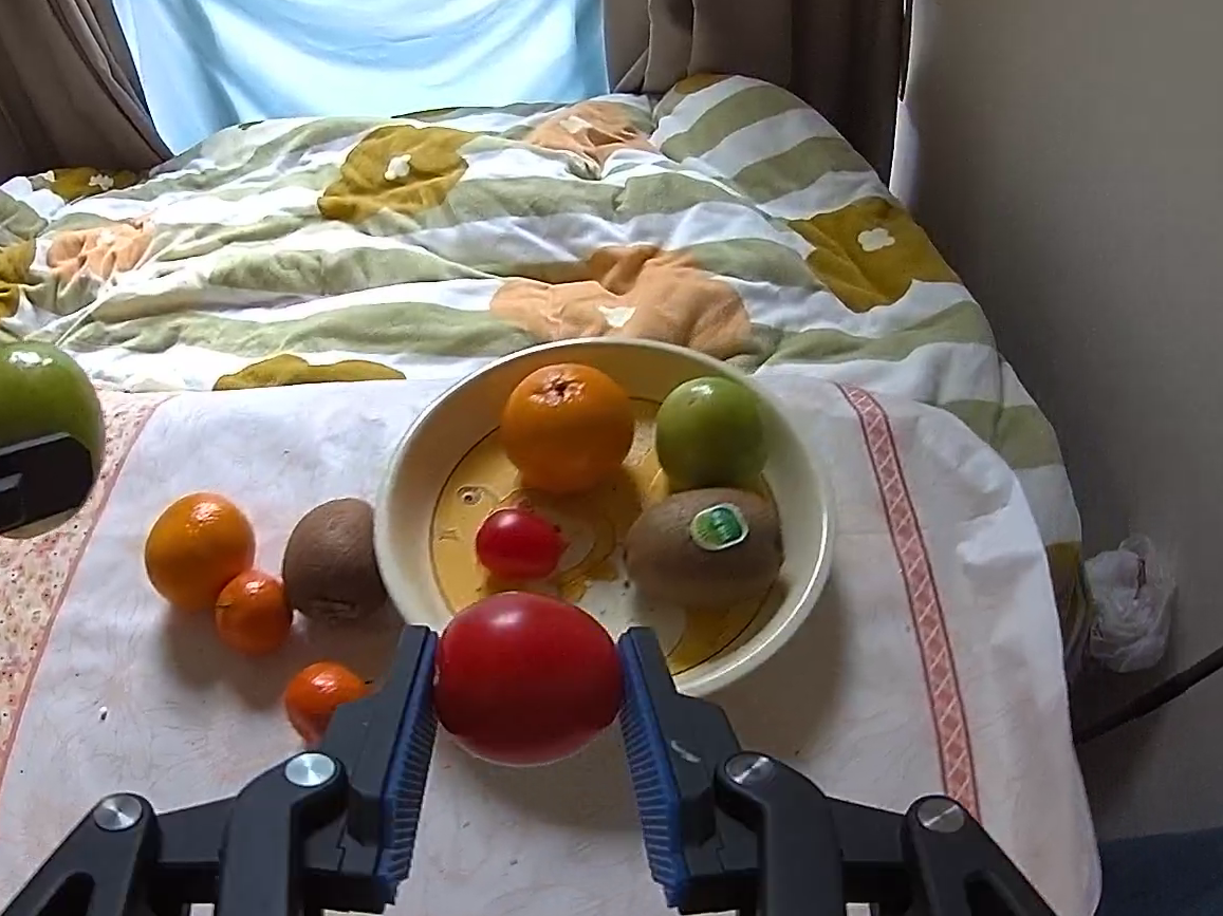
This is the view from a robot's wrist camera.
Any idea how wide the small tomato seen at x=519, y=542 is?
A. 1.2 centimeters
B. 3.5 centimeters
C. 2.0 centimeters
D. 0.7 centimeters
B
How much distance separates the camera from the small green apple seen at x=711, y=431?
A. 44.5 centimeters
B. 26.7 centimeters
B
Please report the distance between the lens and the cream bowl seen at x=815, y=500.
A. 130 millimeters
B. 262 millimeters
B
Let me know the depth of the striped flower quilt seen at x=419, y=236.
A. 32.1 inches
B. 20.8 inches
A
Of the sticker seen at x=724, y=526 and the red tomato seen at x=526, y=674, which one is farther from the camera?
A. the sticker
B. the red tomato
A
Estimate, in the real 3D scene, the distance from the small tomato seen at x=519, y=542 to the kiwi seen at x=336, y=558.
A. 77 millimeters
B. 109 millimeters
A
